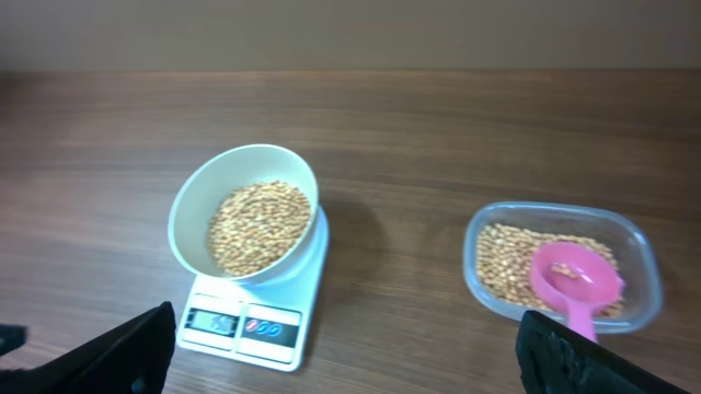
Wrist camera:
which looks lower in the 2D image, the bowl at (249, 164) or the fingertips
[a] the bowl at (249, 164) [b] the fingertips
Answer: b
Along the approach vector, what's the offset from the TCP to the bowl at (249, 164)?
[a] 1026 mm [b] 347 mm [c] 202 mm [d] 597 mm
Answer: b
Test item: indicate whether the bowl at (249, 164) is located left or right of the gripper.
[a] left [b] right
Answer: a
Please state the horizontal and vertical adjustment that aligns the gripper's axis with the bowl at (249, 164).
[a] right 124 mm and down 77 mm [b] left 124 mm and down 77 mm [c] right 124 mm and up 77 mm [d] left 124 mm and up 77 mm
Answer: b
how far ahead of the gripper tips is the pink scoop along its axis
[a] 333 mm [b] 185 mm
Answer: b
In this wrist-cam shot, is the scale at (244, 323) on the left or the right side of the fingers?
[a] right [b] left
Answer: b
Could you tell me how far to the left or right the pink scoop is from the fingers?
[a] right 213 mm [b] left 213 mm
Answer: a
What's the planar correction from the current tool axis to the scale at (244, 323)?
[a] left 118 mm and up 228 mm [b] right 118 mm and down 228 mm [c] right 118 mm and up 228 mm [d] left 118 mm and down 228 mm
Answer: d
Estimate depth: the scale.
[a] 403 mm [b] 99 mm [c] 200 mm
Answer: a
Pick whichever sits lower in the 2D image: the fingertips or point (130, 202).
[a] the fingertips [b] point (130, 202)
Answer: a
